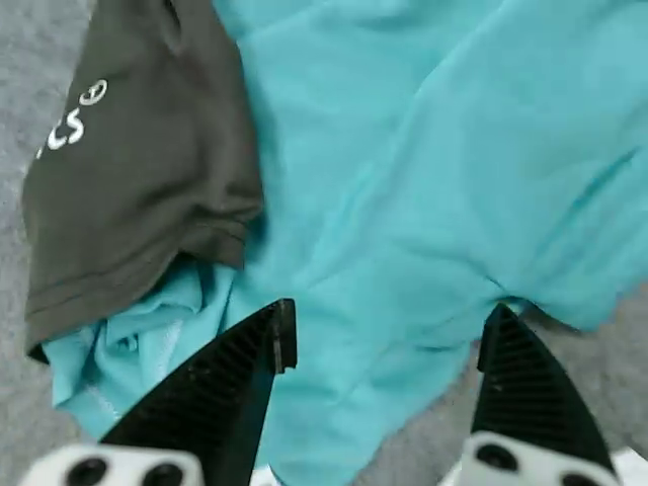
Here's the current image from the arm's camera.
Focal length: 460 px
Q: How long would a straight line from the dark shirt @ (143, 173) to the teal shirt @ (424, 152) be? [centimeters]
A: 12.7
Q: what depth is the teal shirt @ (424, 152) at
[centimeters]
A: 21.0
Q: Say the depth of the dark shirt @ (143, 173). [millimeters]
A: 205
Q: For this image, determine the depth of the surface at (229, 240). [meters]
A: 0.206
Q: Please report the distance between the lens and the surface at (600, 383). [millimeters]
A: 206
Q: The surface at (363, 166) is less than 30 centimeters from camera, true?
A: Yes.
